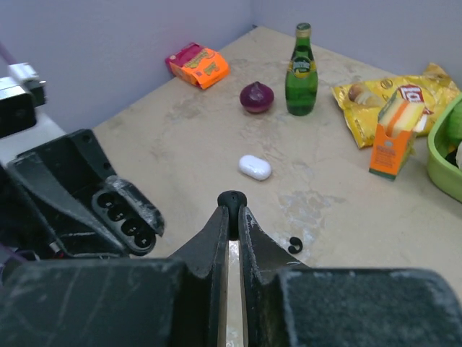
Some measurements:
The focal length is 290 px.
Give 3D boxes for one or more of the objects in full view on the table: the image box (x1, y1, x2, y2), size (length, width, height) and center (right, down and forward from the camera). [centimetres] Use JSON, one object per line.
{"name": "orange cardboard box", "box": [369, 93, 427, 181], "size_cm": [6.2, 5.5, 11.3], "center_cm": [26.6, -4.3, 46.6]}
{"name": "white oval object", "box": [239, 155, 271, 181], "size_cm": [6.0, 3.6, 2.5], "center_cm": [4.7, -0.8, 54.3]}

